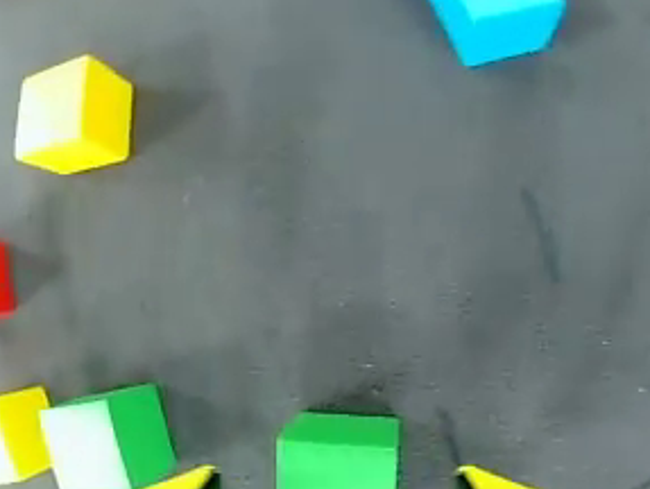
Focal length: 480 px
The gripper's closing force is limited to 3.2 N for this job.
Depth-wise, the point at x=62, y=175 or the point at x=594, y=193: which comes first? The point at x=594, y=193.
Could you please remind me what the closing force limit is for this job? The closing force limit is 3.2 N.
Check which of the yellow cube located at x=3, y=433 and the green cube located at x=338, y=476 is farther from the camera. The yellow cube.
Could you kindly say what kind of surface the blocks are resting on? They are resting on a dark grey surface with some scuffs and marks.
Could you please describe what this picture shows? The picture shows several colourful blocks in yellow, blue, green and red scattered over a dark grey surface, with the yellow tips of a gripper at the bottom edge.
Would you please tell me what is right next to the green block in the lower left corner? A yellow block is right next to it, on its left.
Say which is nearer to the lens: the point at x=413, y=209 or the point at x=118, y=451. The point at x=118, y=451.
Given 0.1 m, is the point at x=180, y=467 nearer the camera than that? (Y/N) N.
